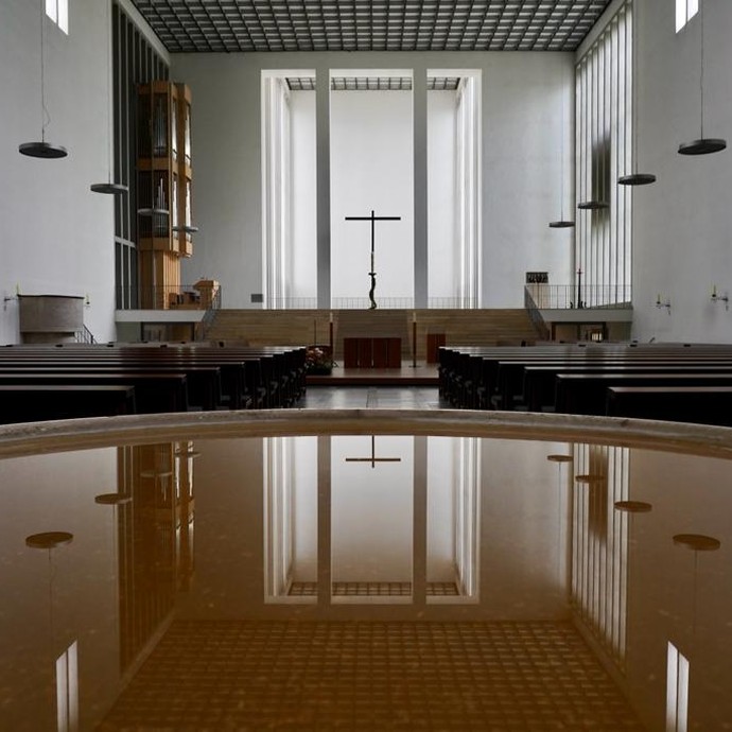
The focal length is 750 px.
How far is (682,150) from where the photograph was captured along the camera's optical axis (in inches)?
427

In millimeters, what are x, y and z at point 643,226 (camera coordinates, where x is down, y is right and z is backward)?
(-3339, 6640, -18000)

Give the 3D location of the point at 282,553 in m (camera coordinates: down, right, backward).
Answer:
(0.19, -0.09, -0.77)

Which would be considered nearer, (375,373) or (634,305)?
(375,373)

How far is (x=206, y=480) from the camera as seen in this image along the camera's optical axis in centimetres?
110

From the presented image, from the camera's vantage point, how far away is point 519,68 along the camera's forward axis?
23906mm

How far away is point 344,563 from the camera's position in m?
0.75

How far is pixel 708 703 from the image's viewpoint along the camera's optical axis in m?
0.45

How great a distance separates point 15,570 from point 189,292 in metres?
22.7

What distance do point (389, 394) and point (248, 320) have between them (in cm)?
982

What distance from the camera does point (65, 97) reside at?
52.4 ft

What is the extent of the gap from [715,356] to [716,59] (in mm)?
9269

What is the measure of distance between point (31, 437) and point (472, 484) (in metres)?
0.82

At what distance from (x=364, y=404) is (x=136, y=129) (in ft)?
49.3

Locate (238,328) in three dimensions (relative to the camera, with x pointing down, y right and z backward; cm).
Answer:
(-100, -339, -1992)

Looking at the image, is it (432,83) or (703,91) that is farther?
(432,83)

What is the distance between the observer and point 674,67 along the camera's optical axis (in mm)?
15945

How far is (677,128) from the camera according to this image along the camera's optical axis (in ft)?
51.9

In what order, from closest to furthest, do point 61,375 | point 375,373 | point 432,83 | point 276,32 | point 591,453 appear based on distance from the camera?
point 591,453 < point 61,375 < point 375,373 < point 276,32 < point 432,83

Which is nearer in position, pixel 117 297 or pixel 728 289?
pixel 728 289

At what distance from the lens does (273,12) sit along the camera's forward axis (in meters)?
20.9

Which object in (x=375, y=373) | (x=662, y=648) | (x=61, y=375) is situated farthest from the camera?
(x=375, y=373)

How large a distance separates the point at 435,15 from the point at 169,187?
8.95m
